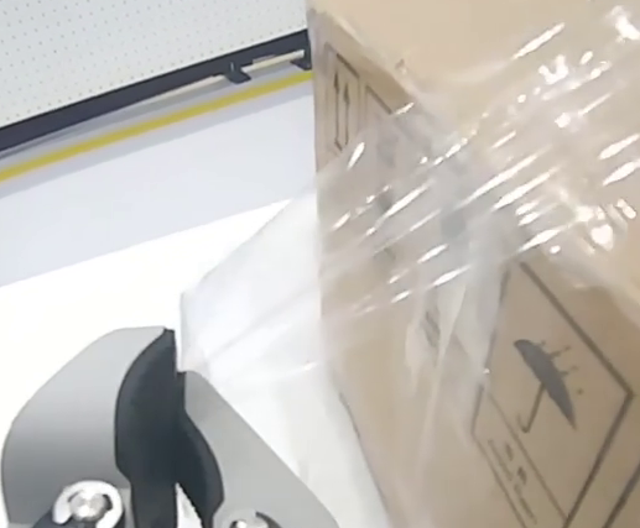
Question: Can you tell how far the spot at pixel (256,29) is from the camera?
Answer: 238 centimeters

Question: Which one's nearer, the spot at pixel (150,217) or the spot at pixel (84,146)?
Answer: the spot at pixel (150,217)

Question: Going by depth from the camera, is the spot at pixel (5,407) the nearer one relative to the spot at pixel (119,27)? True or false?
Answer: true

